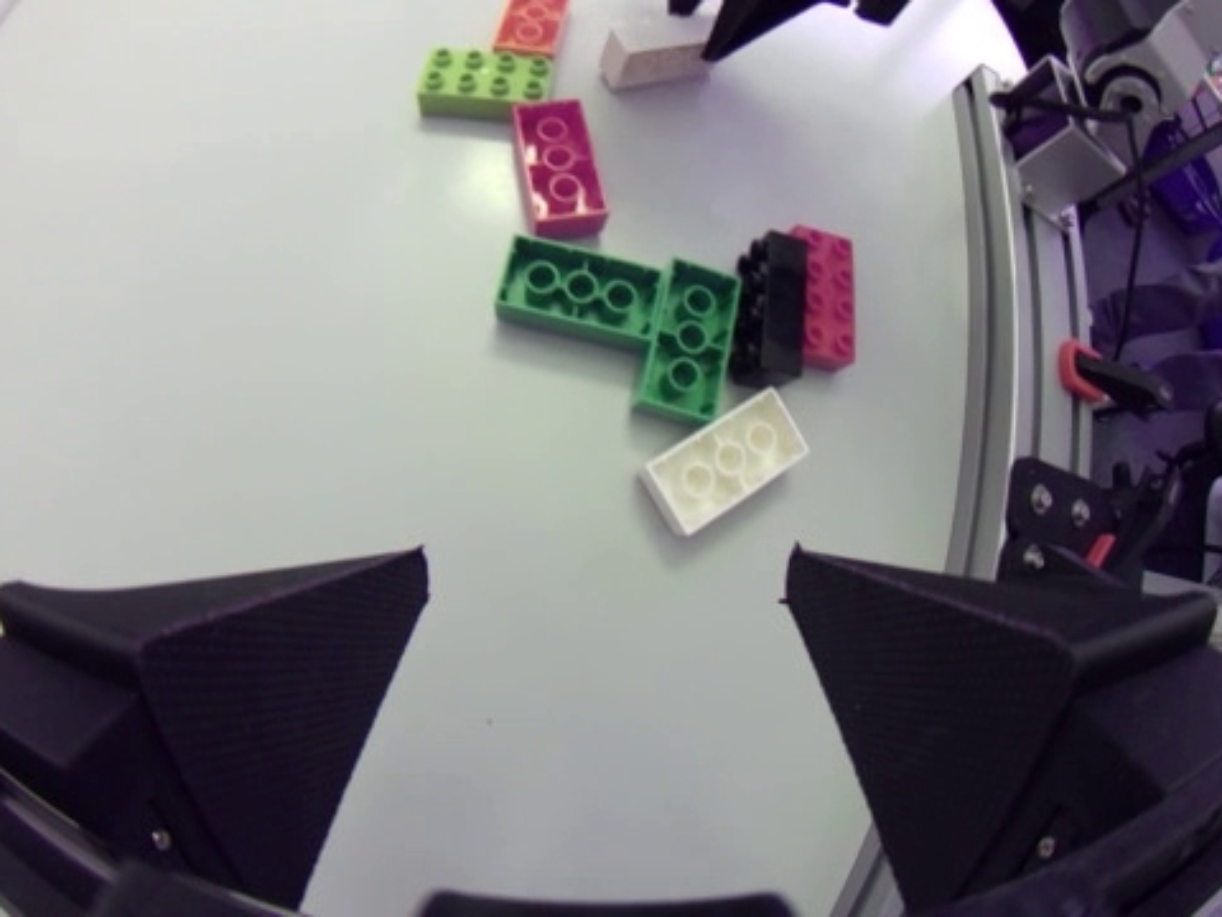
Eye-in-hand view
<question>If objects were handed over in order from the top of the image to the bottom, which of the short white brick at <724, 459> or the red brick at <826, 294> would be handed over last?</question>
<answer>The short white brick</answer>
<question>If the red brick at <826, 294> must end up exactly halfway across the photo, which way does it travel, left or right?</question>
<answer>Left</answer>
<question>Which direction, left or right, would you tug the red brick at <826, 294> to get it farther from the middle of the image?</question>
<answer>Right</answer>
